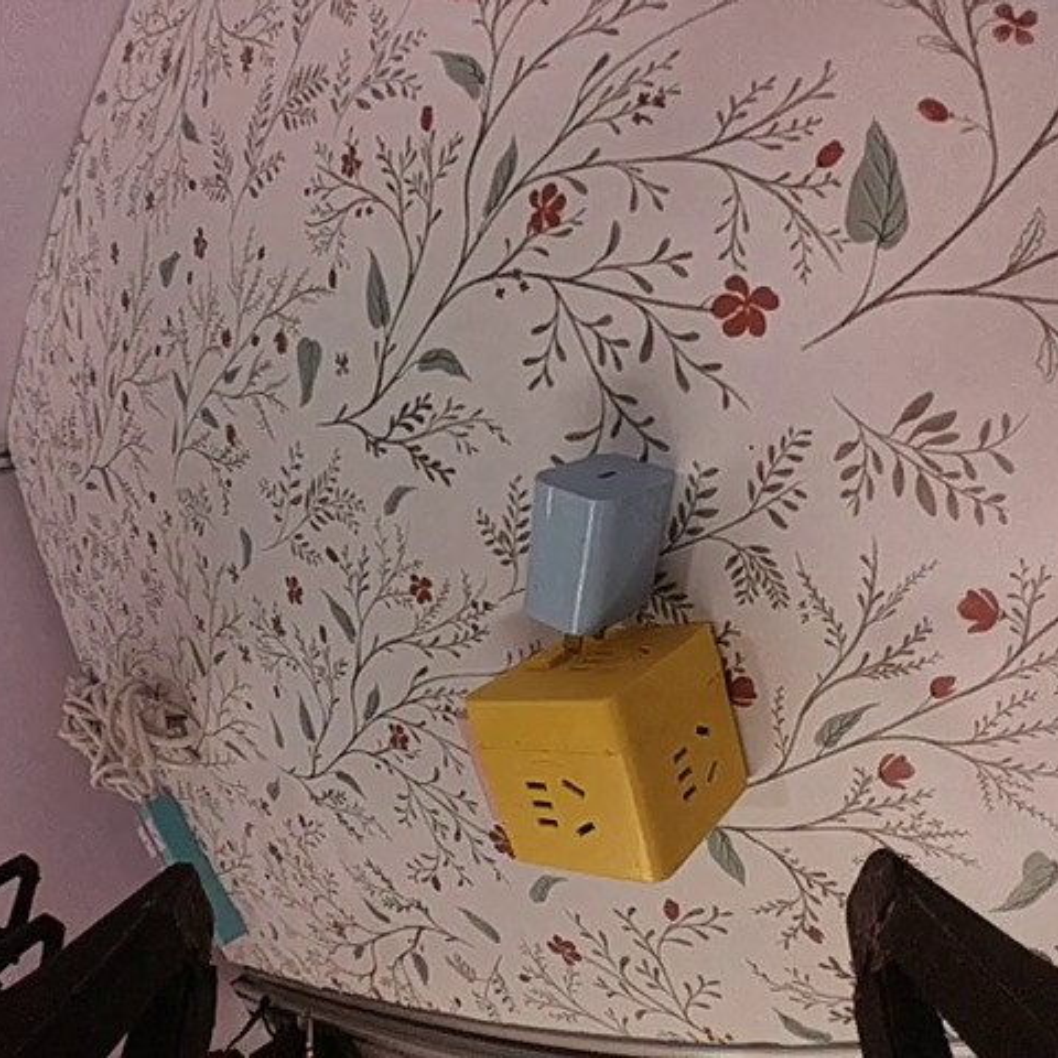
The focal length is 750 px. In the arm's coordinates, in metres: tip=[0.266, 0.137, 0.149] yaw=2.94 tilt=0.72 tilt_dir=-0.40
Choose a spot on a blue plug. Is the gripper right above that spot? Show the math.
Blue plug: at (598, 543)
Spot straight below the gripper: (854, 594)
Error right in the image ≈ -0.060 m
Error up in the image ≈ 0.014 m
Image right, in the arm's axes = (cos(yaw), sin(yaw)) = (cos(2.94), sin(2.94)) = (-0.980, 0.200)
Image up, in the arm's axes = (-sin(yaw), cos(yaw)) = (-0.200, -0.980)
Move = error right × image right + error up × image up = -0.060 × (-0.980, 0.200) + 0.014 × (-0.200, -0.980) = (0.056, -0.026) m
New position = tip + move = (0.266, 0.137) + (0.056, -0.026) = (0.322, 0.111) m
Length of the move = √(0.056² + (-0.026)²) = 0.062 m
Lined up (within 0.02 m)? 0.062 ≥ 0.02, so no
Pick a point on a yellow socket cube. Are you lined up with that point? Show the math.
Yellow socket cube: at (611, 750)
Spot straight below the gripper: (854, 594)
Error right in the image ≈ -0.041 m
Error up in the image ≈ -0.034 m
Image right, in the arm's axes = (cos(yaw), sin(yaw)) = (cos(2.94), sin(2.94)) = (-0.980, 0.200)
Image up, in the arm's axes = (-sin(yaw), cos(yaw)) = (-0.200, -0.980)
Move = error right × image right + error up × image up = -0.041 × (-0.980, 0.200) + (-0.034) × (-0.200, -0.980) = (0.047, 0.025) m
New position = tip + move = (0.266, 0.137) + (0.047, 0.025) = (0.313, 0.162) m
Length of the move = √(0.047² + 0.025²) = 0.053 m
Lined up (within 0.02 m)? 0.053 ≥ 0.02, so no
